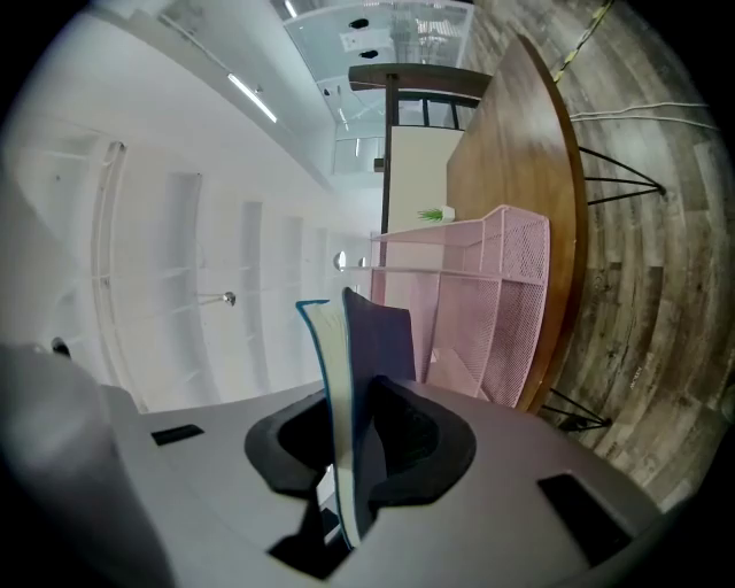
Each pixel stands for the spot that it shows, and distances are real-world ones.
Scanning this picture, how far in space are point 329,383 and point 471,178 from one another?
582mm

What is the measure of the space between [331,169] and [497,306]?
4.168 metres

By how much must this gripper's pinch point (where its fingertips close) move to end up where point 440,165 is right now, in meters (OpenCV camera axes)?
(0.344, -0.618, 0.536)

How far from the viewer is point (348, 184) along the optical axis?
10.236 ft

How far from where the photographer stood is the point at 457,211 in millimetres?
530

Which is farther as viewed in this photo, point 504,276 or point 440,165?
point 440,165

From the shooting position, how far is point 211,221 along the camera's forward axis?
2.004 meters

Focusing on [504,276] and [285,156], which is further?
[285,156]

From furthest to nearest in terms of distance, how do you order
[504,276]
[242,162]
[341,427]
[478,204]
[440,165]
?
1. [242,162]
2. [440,165]
3. [478,204]
4. [504,276]
5. [341,427]

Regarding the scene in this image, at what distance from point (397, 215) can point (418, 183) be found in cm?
17.7

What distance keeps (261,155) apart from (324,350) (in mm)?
2448

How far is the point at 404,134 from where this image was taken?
26.31 inches

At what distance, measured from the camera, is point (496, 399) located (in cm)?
23.8

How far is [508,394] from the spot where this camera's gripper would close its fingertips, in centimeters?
28.9

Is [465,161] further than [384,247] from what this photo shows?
No

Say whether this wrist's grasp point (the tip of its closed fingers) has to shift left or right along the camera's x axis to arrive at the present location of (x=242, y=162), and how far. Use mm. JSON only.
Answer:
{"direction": "left", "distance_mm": 1486}

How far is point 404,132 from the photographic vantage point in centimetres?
66.7

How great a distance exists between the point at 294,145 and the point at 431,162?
6.422 feet

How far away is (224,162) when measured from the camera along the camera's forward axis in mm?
1450

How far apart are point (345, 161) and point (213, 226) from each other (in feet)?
9.309

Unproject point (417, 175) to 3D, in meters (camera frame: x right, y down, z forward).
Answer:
(0.236, -0.528, 0.681)

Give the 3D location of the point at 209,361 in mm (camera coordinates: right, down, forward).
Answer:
(-2441, 1090, 2069)

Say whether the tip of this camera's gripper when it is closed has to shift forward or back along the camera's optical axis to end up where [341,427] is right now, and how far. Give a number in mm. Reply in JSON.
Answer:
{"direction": "back", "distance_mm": 30}

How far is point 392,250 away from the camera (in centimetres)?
76.3

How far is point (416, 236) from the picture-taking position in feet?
1.268

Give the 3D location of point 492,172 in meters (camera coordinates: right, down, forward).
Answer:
(0.279, -0.262, 0.286)

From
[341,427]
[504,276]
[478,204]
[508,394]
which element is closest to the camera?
[341,427]
